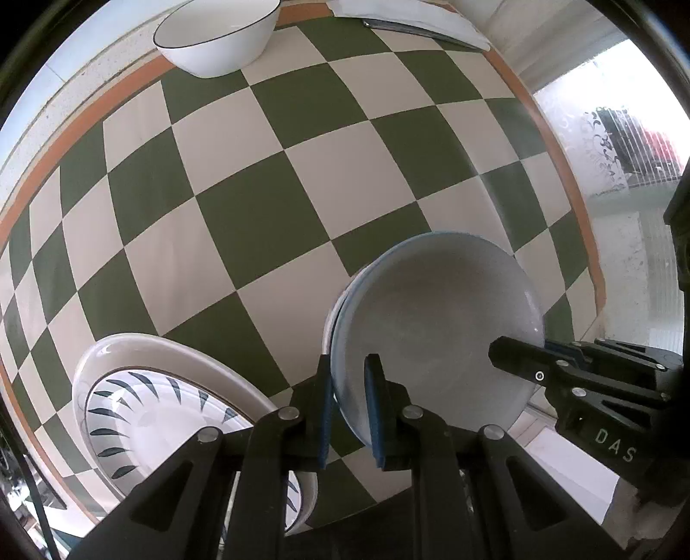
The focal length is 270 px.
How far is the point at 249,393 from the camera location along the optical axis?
0.144 meters

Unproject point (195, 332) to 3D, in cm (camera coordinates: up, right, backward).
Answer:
(-3.1, -11.2, -17.0)

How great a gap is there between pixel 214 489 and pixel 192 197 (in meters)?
0.187

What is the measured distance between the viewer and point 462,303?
5.19 inches

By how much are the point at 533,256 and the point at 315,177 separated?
0.224m

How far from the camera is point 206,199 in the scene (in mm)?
165

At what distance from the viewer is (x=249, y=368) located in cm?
17.8

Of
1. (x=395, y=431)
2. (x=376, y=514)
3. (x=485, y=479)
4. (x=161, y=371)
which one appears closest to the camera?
(x=485, y=479)

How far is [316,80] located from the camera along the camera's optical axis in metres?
0.172

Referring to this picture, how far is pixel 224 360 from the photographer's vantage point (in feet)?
0.573

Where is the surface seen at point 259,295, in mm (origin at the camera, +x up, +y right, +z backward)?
(-3, -61, -177)

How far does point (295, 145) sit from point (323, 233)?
73 millimetres

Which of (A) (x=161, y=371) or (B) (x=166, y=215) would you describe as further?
(B) (x=166, y=215)

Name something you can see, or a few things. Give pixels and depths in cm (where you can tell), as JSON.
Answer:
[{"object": "green-and-white checkered cloth", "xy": [302, 181], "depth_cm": 17.7}, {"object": "blue-rimmed white bowl", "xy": [435, 328]}]

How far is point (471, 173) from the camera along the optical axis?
0.201 metres

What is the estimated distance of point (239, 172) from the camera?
6.62 inches

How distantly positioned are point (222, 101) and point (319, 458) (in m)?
0.249

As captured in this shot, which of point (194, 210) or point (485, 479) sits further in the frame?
point (194, 210)
